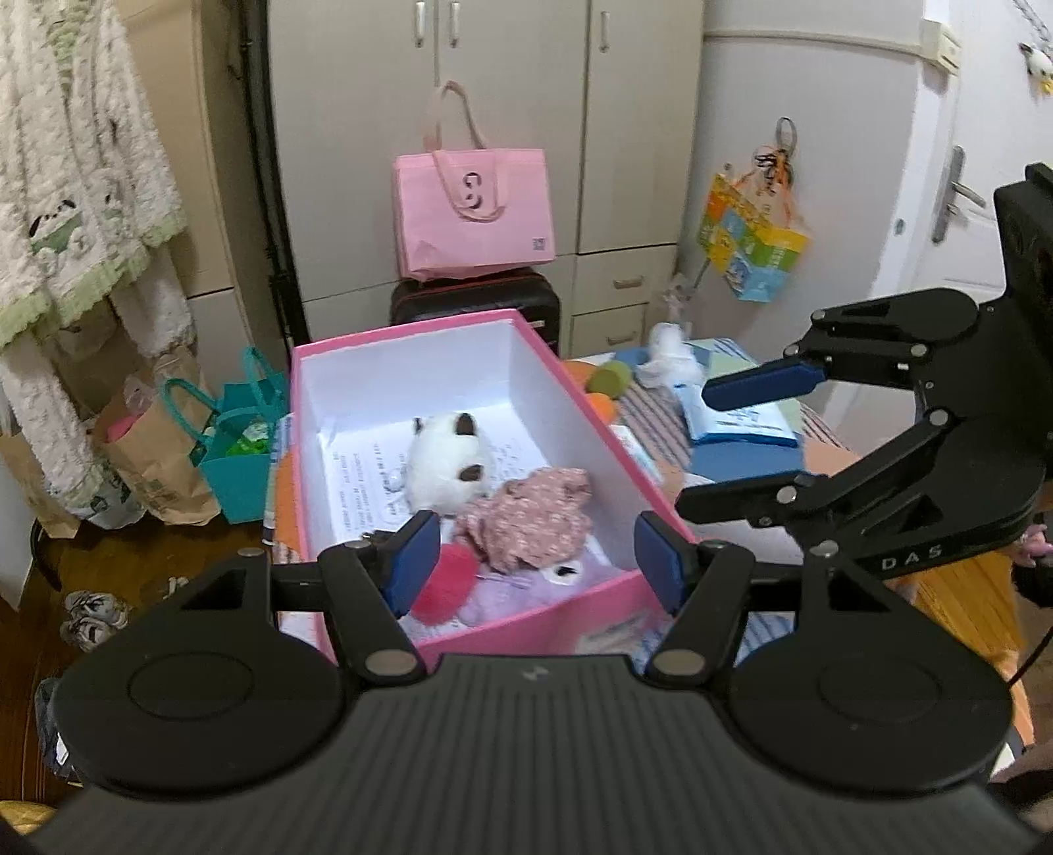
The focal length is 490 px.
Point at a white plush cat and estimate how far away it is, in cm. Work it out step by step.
Pixel: (445, 461)
Edge pixels: (401, 475), (492, 457)
Size in pixels = √((492 − 401)² + (475 − 457)²) = 93 px
Physical size ≈ 7.1 cm
Distance from the camera = focal length × physical size ÷ size in pixels = 490 × 7.1 ÷ 93 = 37.4 cm
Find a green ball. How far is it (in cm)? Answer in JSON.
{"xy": [613, 379], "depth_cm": 50.5}
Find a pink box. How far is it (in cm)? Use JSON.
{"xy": [586, 421], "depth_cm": 34.5}
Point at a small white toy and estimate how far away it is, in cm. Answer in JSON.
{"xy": [668, 356], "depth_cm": 52.1}
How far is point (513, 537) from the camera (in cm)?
29.8
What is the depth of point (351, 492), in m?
0.399
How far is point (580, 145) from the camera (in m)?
1.048
